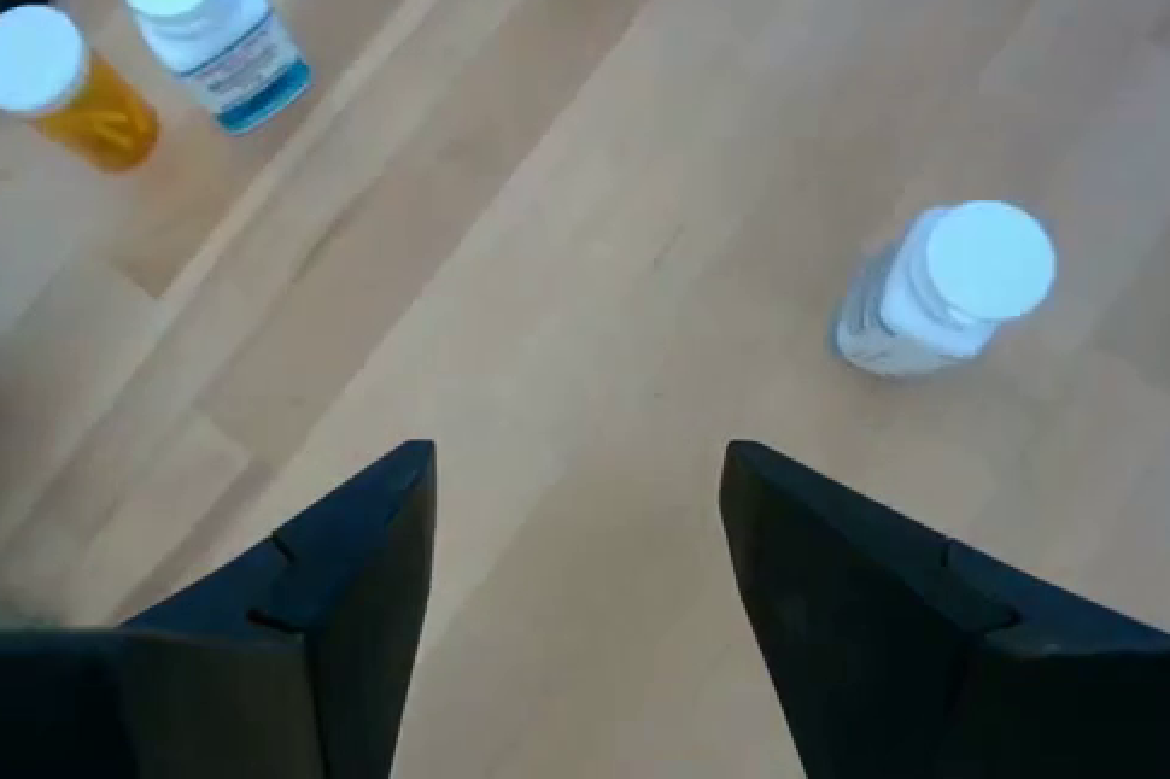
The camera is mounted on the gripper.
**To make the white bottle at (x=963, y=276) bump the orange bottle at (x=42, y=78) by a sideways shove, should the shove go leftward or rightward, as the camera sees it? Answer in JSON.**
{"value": "leftward"}

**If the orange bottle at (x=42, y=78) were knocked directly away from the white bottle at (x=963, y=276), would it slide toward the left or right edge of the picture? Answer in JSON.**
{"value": "left"}

